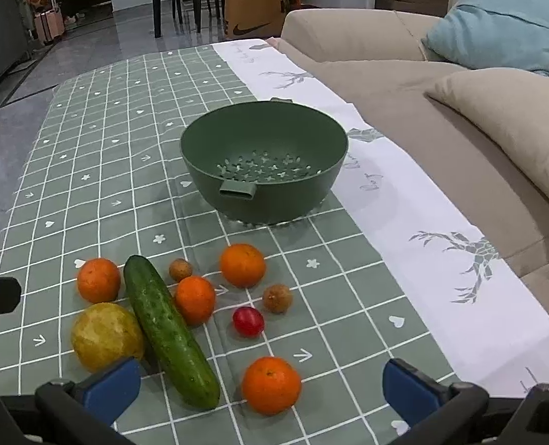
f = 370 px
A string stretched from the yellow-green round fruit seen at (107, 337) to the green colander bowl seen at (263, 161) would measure 13.2 inches.
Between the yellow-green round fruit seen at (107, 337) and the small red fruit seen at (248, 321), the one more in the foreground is the yellow-green round fruit.
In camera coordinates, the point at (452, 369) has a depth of 11.5 inches.
